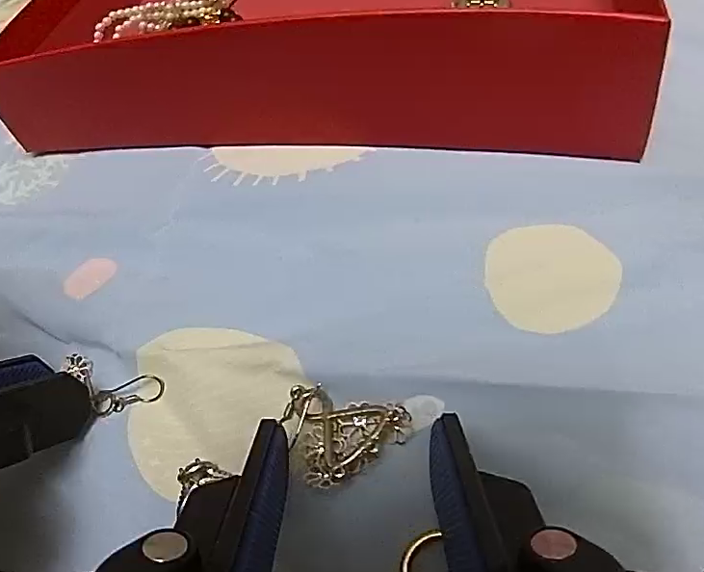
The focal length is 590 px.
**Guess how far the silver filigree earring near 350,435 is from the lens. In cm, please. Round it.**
Roughly 13 centimetres from the viewpoint.

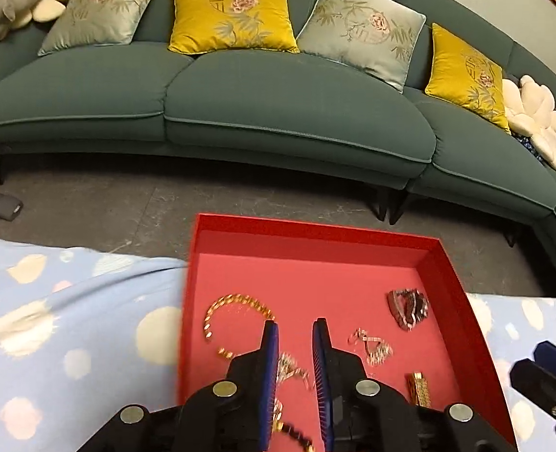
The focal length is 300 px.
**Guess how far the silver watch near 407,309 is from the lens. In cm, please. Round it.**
Roughly 26 centimetres from the viewpoint.

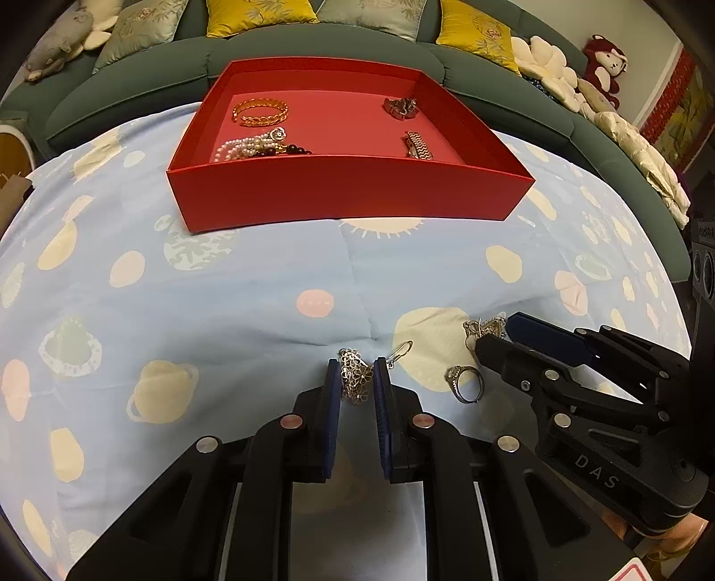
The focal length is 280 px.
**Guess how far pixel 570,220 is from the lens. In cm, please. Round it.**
Roughly 24 centimetres from the viewpoint.

